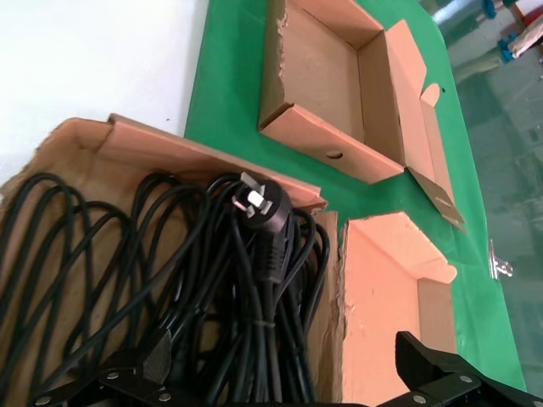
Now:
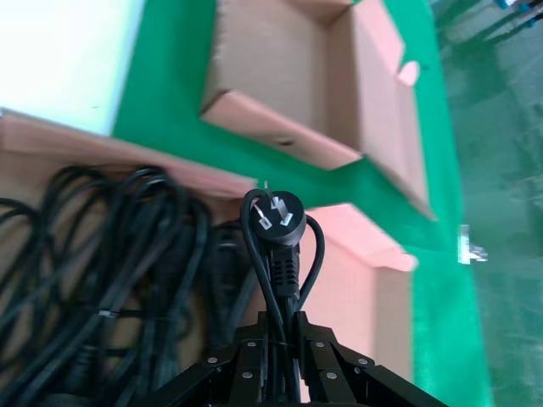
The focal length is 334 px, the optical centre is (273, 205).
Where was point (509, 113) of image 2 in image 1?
[506, 136]
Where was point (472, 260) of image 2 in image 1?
[499, 276]
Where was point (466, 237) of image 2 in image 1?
[492, 253]
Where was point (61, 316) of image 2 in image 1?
[152, 317]
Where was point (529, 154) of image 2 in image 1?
[527, 176]
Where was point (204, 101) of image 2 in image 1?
[266, 115]
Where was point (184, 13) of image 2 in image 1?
[240, 36]
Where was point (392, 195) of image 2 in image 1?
[426, 209]
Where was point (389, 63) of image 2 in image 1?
[414, 85]
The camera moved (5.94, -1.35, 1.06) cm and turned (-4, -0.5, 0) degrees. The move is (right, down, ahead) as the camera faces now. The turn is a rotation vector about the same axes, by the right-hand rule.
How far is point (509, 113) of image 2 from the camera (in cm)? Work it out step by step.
Match in image 1: (506, 136)
Lens distortion: small
With the camera's turn undone = (506, 136) rotated by (4, 0.5, 0) degrees = (514, 111)
Disparity in x = 514 - 509 = 5 px, too small to triangulate
Depth ≈ 326.9 cm
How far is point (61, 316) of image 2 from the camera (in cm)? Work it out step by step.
Match in image 1: (152, 317)
Lens distortion: small
With the camera's turn undone = (152, 317) rotated by (4, 0.5, 0) degrees = (158, 291)
Disparity in x = 158 - 61 = 97 px
Pixels from centre = 158 - 273 = -115 px
Depth = (focal length · move right - pixels from centre · move ahead) / disparity = (334 · 5.94 - (-115) · 1.06) / 97 = (1983.96 - (-121.9)) / 97 = 2105.86 / 97 = 21.7 cm
